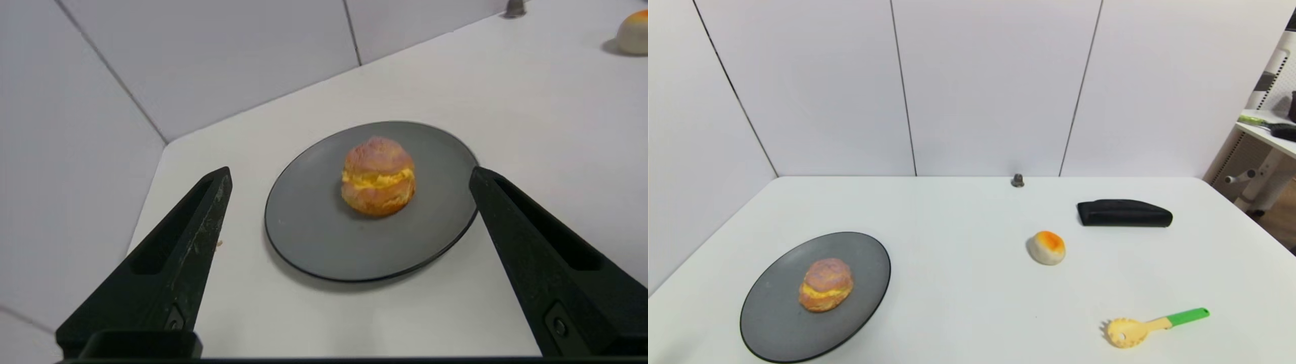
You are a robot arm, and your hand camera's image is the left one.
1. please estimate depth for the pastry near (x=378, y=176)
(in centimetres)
about 29 centimetres
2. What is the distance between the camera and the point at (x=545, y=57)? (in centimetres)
about 43 centimetres
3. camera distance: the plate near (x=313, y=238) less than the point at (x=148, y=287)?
nope
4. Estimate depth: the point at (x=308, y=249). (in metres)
about 0.31 metres
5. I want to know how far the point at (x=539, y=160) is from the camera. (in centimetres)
about 32 centimetres
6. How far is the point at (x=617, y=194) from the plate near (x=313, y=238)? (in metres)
about 0.26 metres
